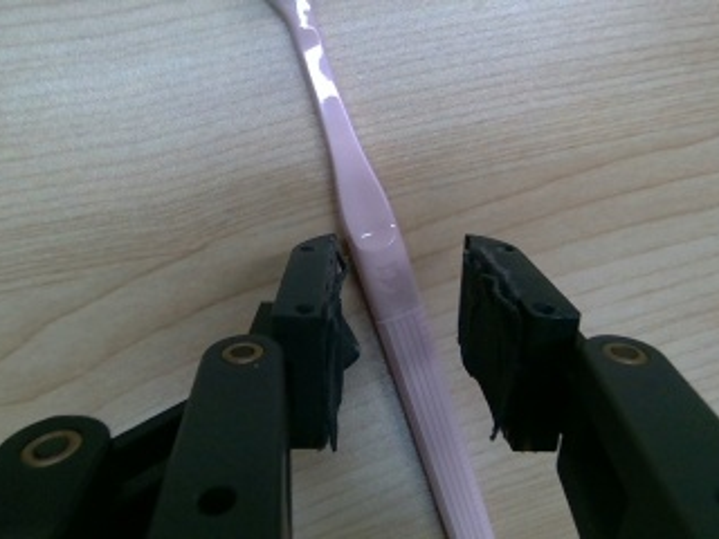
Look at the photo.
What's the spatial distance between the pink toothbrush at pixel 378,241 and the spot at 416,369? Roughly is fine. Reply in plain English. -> Somewhere around 34 millimeters.
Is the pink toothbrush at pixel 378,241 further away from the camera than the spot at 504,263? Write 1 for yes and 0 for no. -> 1
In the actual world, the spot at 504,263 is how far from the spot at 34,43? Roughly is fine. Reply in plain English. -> roughly 107 millimeters
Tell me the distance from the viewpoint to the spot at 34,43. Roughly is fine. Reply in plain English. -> Around 101 millimeters.
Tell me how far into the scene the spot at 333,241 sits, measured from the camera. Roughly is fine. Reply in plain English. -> Close to 111 millimeters.
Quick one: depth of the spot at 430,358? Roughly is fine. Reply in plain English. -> Approximately 125 millimeters.
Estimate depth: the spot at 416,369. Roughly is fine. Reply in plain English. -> Maybe 125 millimeters.
